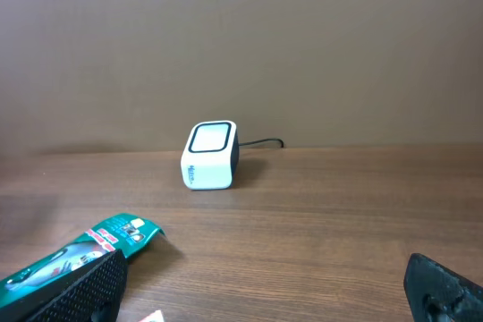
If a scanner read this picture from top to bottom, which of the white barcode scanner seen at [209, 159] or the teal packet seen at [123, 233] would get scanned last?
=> the teal packet
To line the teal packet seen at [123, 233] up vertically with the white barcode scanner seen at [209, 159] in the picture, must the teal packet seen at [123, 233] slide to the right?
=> yes
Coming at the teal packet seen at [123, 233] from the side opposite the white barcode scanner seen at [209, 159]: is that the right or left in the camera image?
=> left
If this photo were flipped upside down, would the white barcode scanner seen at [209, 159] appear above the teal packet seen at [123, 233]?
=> no
